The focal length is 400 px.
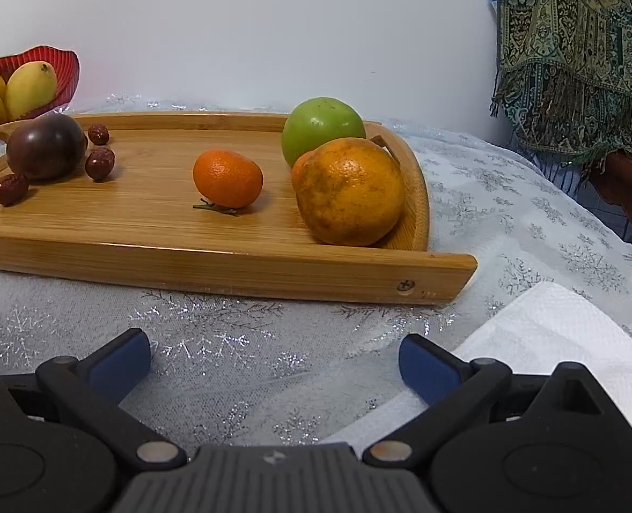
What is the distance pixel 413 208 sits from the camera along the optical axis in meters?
0.198

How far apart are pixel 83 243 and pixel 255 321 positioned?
8.4 centimetres

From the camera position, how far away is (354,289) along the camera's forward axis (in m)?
0.172

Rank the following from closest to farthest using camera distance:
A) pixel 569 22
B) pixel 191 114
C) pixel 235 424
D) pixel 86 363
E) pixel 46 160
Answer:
1. pixel 86 363
2. pixel 235 424
3. pixel 46 160
4. pixel 191 114
5. pixel 569 22

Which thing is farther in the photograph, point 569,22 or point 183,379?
point 569,22

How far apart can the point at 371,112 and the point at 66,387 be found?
27.43 inches

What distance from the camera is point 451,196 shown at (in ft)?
0.994

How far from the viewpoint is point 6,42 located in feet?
1.779

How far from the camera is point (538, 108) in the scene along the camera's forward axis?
509mm

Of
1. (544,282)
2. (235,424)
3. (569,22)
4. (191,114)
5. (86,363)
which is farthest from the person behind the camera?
(569,22)

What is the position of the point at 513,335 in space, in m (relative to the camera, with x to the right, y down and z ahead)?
(0.090, 0.036, 0.164)

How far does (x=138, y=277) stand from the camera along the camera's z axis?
168mm

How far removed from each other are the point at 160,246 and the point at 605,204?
707mm

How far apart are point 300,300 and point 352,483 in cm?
13.0

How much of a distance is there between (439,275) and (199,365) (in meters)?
0.106

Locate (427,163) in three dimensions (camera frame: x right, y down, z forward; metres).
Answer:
(0.109, -0.088, 0.370)

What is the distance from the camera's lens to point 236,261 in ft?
0.532

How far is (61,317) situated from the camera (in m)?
0.154

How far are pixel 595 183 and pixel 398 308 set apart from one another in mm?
585

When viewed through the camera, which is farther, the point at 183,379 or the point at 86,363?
the point at 183,379

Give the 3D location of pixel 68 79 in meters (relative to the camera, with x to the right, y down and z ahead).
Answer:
(-0.336, -0.245, 0.435)

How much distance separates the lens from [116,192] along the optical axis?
239mm

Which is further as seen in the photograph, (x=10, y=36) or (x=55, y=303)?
(x=10, y=36)
